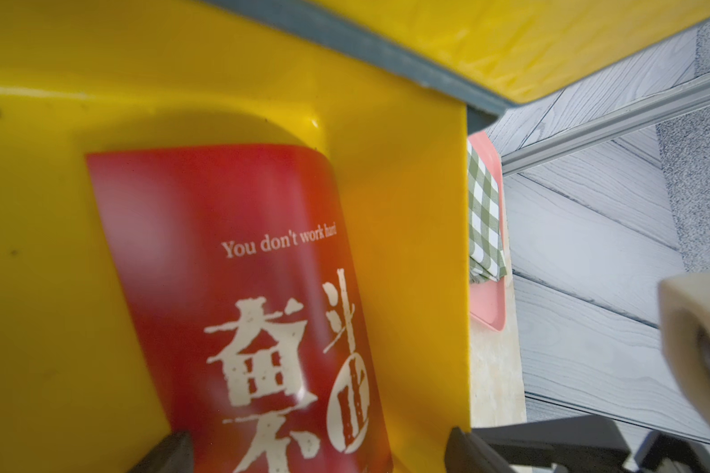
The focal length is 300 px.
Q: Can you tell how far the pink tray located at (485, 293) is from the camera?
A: I'd estimate 43.9 cm.
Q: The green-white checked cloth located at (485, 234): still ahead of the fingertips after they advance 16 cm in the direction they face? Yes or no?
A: yes
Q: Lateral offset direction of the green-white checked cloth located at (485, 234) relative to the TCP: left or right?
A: Right, that's it.
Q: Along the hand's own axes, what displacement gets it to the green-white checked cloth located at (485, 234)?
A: Move the gripper 24.8 cm right, 6.2 cm down and 34.2 cm forward.
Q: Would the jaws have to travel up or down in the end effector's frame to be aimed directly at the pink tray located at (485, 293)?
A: In the gripper's frame, the vertical direction toward the pink tray located at (485, 293) is down.
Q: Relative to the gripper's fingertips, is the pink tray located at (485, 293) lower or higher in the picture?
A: In the picture, the pink tray located at (485, 293) appears higher than the gripper's fingertips.
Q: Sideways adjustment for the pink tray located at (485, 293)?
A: It comes to 25.3 cm right.
